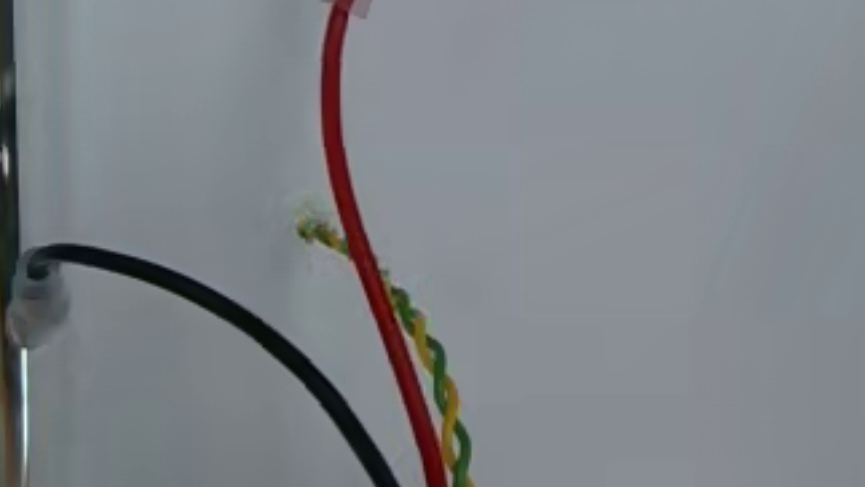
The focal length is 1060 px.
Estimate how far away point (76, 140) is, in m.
0.201
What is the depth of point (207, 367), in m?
0.212
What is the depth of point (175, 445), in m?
0.215
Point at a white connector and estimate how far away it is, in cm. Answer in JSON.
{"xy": [36, 303], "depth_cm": 20.8}
